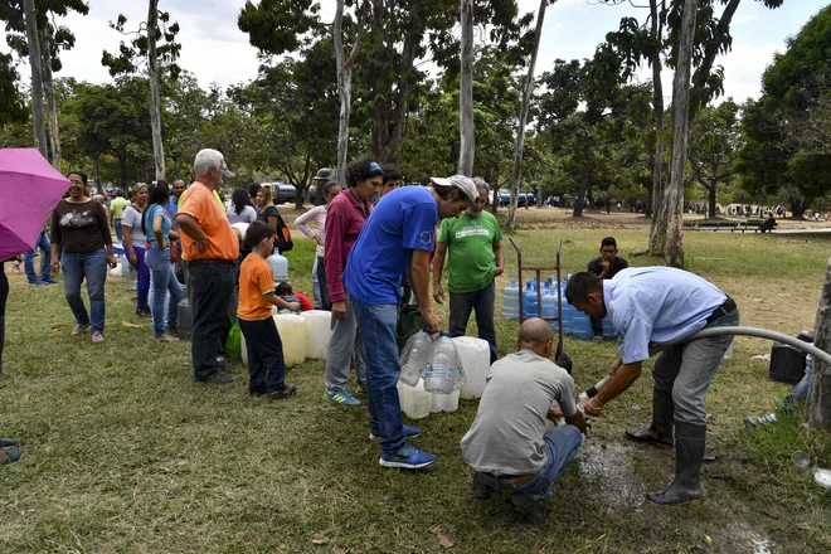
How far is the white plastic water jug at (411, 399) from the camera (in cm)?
446.9
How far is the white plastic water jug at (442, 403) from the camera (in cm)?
459.8
